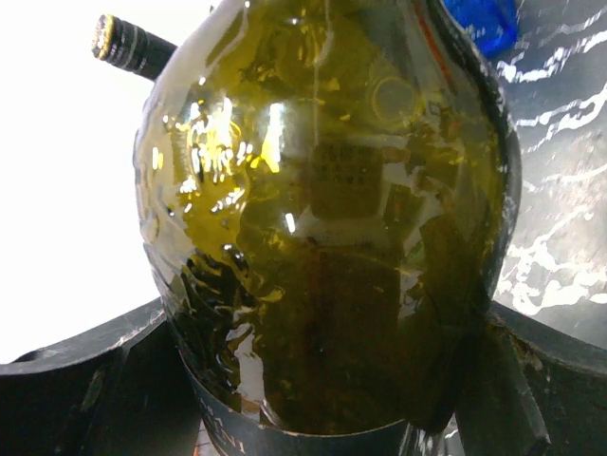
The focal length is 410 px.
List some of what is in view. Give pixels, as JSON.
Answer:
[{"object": "glass", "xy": [320, 209]}]

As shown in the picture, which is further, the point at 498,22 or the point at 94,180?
the point at 94,180

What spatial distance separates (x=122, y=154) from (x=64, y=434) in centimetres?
65.2

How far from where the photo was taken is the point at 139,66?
0.275 m

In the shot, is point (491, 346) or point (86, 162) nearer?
point (491, 346)

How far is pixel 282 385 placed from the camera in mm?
75

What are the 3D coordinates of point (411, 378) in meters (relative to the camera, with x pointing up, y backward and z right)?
(-0.029, -0.077, 0.021)

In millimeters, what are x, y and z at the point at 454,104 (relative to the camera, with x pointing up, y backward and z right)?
(21, -67, 26)

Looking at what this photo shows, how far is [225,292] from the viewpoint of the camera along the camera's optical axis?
0.072 m

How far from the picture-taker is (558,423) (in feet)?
0.212

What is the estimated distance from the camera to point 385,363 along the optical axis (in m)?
0.074

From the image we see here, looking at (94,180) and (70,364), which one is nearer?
(70,364)

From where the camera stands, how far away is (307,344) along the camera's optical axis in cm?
7.1

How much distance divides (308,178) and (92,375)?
5.0 centimetres

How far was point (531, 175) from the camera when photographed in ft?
1.046

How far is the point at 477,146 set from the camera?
0.227 ft

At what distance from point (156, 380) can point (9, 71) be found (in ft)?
2.125

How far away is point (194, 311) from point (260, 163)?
0.031m
